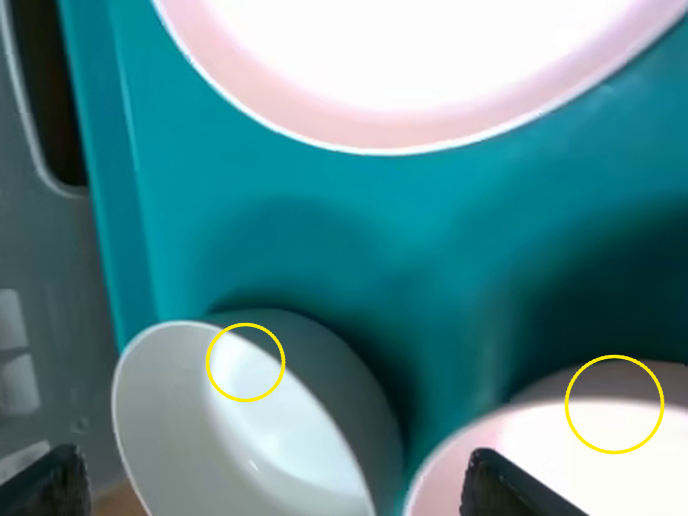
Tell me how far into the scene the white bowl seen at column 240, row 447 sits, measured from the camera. 259 millimeters.
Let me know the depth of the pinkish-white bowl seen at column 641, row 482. 178 millimeters.
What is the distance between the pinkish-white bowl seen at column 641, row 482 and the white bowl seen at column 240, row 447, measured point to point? 155 millimeters.
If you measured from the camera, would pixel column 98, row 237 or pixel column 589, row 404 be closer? Pixel column 589, row 404.
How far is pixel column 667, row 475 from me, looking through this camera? 174 millimeters.
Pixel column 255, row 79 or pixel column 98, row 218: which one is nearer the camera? Pixel column 255, row 79.
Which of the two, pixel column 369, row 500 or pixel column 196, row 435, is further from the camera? Pixel column 196, row 435.
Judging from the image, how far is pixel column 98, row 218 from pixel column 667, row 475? 226 millimeters.
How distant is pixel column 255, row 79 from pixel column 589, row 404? 136 millimeters.
